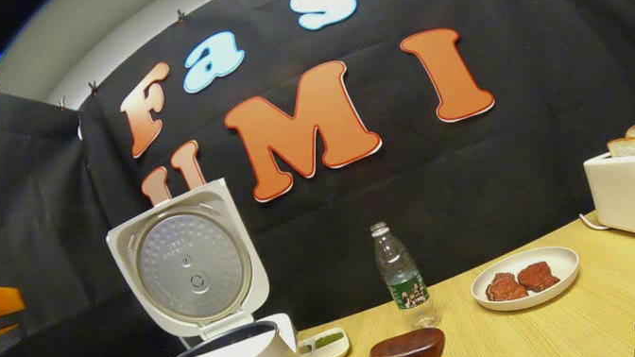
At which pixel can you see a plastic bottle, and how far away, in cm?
(402, 278), 43.7 cm

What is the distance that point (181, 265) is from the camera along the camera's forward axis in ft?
1.371

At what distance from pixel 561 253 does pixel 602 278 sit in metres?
0.116

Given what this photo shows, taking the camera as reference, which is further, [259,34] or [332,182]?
[259,34]

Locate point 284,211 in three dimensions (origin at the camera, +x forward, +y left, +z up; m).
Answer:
(0.755, 0.083, -0.090)

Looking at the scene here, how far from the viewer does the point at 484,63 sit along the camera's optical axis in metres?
0.631

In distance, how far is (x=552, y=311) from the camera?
27.9 cm

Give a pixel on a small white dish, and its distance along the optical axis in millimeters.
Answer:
(324, 343), 537 millimeters

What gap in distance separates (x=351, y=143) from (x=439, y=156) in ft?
0.694

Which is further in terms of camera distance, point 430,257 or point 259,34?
point 259,34

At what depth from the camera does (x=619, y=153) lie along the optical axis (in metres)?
0.319

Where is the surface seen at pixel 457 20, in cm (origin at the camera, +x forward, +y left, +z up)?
(65.3, -33.3, 50.8)

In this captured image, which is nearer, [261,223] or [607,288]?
[607,288]

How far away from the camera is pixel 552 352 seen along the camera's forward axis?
7.97 inches

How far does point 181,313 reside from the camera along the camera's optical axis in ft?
1.333

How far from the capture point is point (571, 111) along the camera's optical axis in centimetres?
55.7

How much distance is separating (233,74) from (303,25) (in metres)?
0.246

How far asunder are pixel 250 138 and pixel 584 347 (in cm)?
82.2

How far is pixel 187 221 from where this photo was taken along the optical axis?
16.75 inches

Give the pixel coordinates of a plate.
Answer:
(526, 278)
